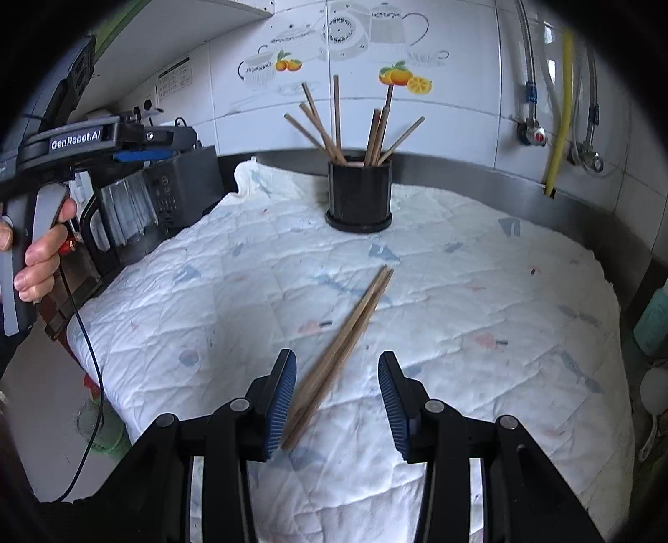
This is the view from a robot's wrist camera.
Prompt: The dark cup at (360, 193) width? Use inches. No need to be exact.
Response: 4 in wide.

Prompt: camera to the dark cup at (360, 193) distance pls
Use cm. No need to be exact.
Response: Maybe 37 cm.

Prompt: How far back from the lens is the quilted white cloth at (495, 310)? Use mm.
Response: Depth: 255 mm.

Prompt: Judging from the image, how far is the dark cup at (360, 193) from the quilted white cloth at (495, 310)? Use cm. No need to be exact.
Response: They're about 25 cm apart.

